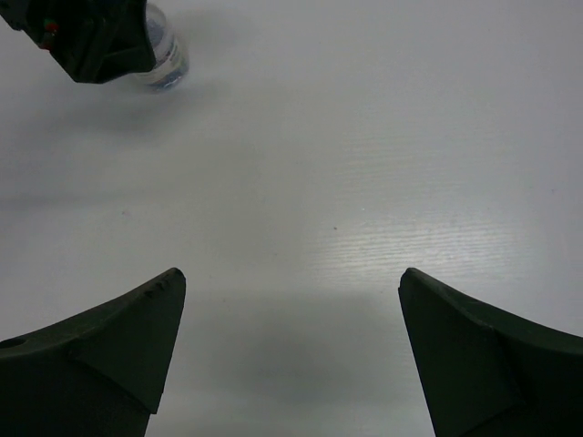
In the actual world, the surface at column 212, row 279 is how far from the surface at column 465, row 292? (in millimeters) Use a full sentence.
The segment joining the surface at column 212, row 279 and the surface at column 465, row 292 has a length of 210 millimetres.

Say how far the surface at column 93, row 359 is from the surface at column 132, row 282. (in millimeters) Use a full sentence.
The 3D distance between the surface at column 93, row 359 and the surface at column 132, row 282 comes to 265 millimetres.

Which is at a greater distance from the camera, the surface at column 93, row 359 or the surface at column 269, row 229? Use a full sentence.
Between the surface at column 93, row 359 and the surface at column 269, row 229, the more distant from the lens is the surface at column 269, row 229.

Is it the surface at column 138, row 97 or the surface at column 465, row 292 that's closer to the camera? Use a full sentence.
Between the surface at column 138, row 97 and the surface at column 465, row 292, the lens is nearest to the surface at column 465, row 292.

